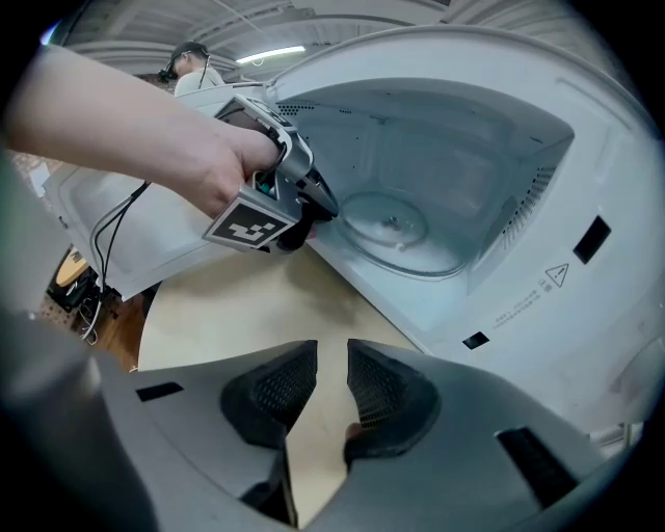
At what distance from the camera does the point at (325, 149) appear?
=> It's roughly 26.6 cm from the lens.
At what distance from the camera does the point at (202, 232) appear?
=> It's roughly 21.7 cm from the lens.
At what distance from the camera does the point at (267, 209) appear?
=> It's roughly 9.7 cm from the lens.
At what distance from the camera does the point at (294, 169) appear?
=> It's roughly 12.4 cm from the lens.
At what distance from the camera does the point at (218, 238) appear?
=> It's roughly 10.6 cm from the lens.
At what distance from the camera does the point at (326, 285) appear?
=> It's roughly 23.1 cm from the lens.
